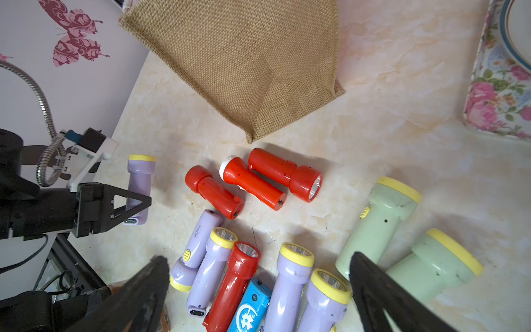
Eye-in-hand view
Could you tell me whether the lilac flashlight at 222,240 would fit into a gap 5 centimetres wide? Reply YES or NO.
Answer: YES.
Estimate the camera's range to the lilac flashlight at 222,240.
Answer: 29.1 centimetres.
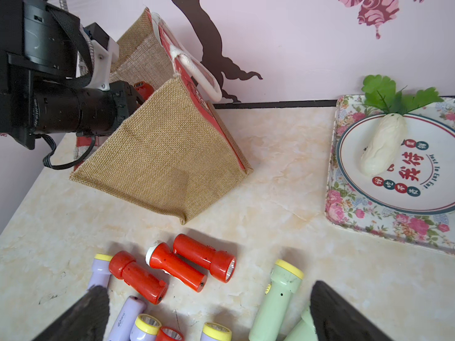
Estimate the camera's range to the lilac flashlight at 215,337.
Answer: 30.8 centimetres.
